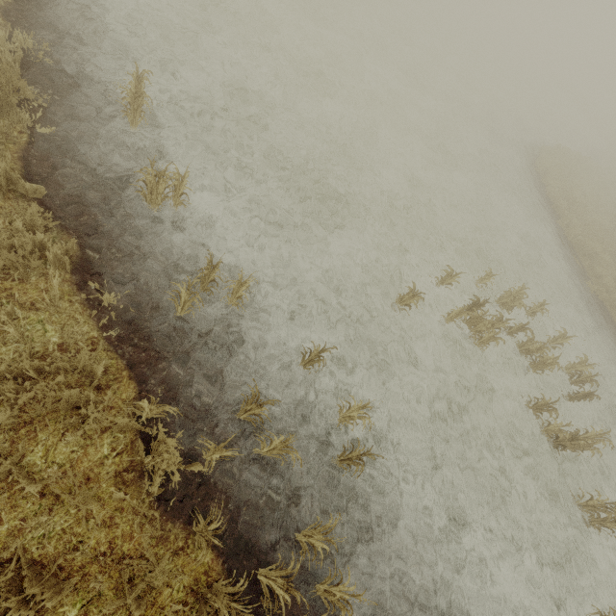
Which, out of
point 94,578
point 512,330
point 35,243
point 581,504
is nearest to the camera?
point 94,578

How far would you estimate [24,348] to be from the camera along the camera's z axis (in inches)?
118

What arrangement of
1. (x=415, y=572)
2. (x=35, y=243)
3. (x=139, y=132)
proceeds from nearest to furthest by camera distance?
(x=35, y=243)
(x=415, y=572)
(x=139, y=132)

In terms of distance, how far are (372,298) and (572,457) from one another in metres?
5.54

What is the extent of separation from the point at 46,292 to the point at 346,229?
17.1 feet

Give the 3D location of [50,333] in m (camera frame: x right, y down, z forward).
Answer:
(-2.62, 0.26, 3.14)

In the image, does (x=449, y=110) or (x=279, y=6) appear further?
(x=449, y=110)

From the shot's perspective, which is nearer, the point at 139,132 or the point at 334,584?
the point at 334,584

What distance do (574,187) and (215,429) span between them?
19685mm

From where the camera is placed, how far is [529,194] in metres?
13.5

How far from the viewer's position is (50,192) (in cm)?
384

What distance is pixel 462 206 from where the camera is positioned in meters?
10.1

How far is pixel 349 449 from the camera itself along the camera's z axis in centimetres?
424

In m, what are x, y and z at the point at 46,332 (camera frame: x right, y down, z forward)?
(-2.65, 0.25, 3.13)

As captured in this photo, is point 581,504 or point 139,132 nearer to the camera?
point 139,132

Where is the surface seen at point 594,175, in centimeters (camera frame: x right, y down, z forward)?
(1899, -878, 2042)

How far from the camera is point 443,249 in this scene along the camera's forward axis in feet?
27.3

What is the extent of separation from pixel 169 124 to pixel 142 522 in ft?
19.6

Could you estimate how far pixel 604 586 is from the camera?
209 inches

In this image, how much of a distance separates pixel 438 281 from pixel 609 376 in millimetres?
6663

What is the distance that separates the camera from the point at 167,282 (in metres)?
4.05

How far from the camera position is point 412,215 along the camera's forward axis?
8.44 meters

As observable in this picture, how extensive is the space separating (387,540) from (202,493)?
243 cm
